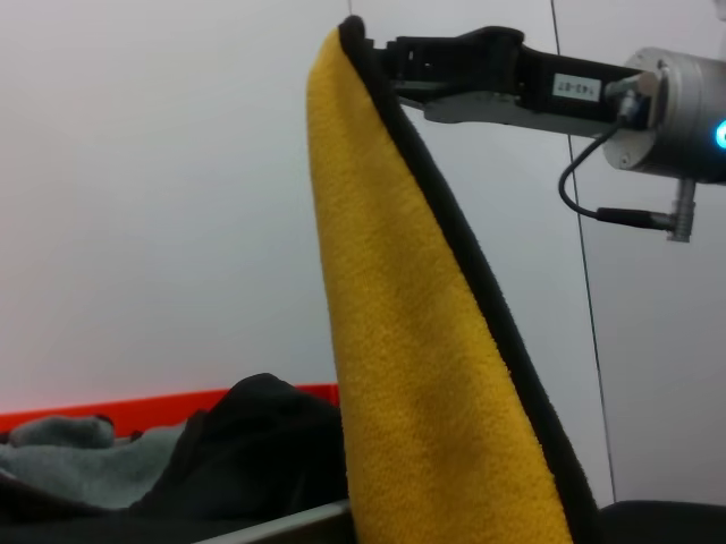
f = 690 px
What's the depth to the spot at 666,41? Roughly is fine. 81 centimetres.
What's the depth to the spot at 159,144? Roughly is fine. 53 centimetres.
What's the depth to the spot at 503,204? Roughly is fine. 79 centimetres.
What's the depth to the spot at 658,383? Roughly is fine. 83 centimetres.
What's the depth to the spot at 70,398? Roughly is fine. 47 centimetres.
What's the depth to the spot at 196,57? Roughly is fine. 56 centimetres.
